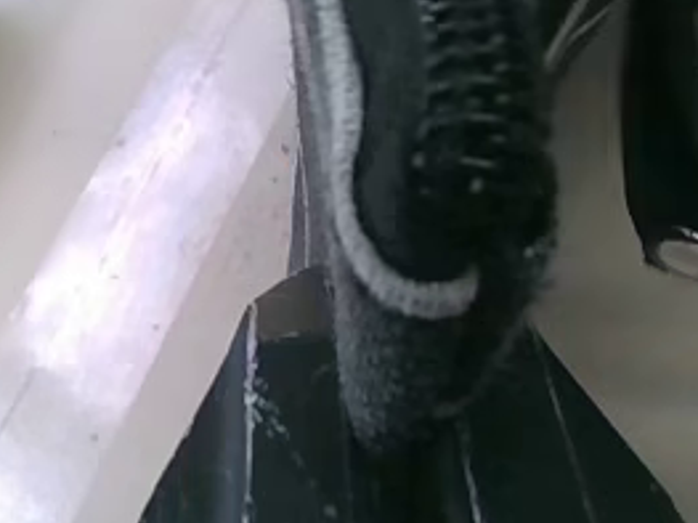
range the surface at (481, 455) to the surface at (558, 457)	0.2 in
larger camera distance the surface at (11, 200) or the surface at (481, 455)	the surface at (11, 200)
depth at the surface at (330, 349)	2.9 in
